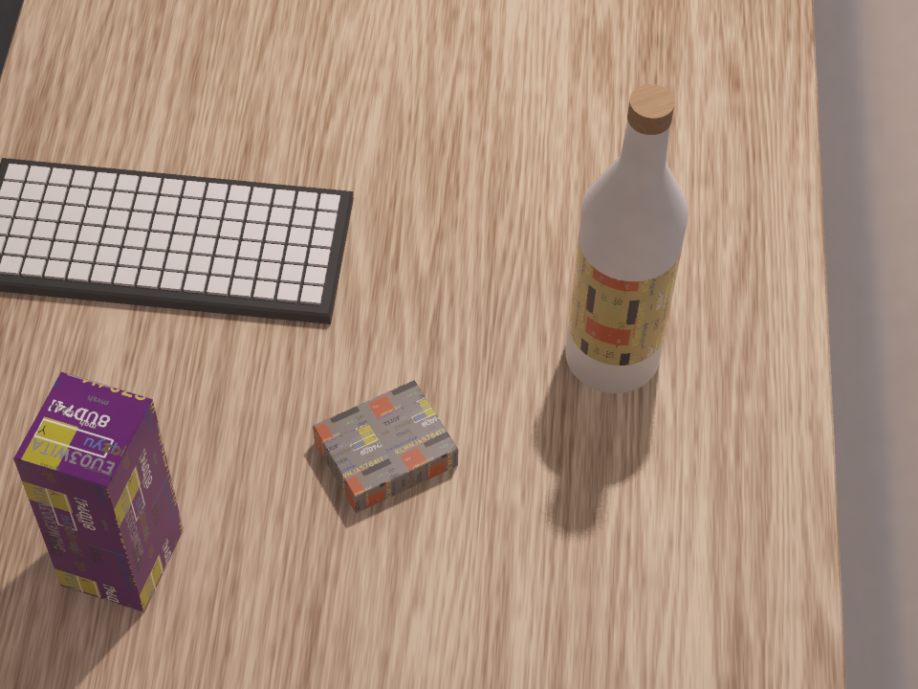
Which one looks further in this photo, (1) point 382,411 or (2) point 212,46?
(2) point 212,46

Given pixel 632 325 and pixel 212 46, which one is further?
pixel 212 46

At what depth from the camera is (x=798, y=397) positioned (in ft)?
4.655

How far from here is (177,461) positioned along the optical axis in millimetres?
1377

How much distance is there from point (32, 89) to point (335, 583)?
21.96 inches

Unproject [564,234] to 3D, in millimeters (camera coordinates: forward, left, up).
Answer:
(1505, -89, 92)

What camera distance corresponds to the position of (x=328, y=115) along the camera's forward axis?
1.575m

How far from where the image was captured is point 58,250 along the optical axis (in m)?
1.467

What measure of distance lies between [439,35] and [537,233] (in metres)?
0.240

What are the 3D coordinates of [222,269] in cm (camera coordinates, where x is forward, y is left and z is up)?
(145.9, 19.2, 6.1)

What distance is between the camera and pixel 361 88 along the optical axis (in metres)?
1.593

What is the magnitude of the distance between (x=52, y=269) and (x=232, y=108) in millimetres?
231

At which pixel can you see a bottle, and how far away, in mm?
[627, 255], 1269 mm

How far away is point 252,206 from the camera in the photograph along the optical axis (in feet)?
4.906

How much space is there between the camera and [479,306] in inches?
57.59

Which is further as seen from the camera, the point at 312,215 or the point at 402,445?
the point at 312,215

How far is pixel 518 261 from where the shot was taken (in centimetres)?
148.9

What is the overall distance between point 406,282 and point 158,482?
12.38 inches
